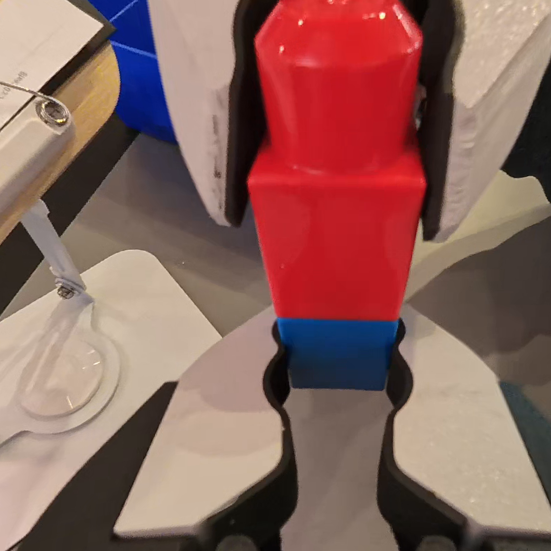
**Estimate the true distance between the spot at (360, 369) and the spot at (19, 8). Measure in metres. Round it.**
0.23 metres

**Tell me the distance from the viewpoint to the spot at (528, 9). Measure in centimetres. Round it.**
7 centimetres

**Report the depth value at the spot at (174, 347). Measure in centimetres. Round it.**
33 centimetres

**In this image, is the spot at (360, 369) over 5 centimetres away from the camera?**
yes

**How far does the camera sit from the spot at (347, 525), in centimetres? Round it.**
23 centimetres

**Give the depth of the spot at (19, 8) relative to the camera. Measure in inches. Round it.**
9 inches

